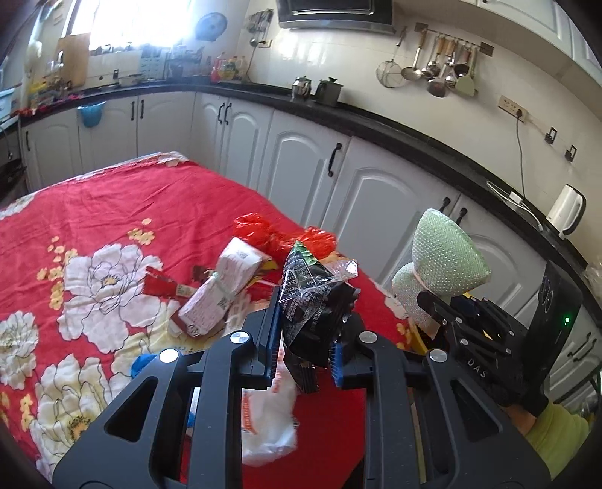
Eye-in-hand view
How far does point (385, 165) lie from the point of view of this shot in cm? Around 65.5 cm.
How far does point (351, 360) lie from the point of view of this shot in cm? Around 7.0 cm.
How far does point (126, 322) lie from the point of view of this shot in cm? Around 18.7 cm.
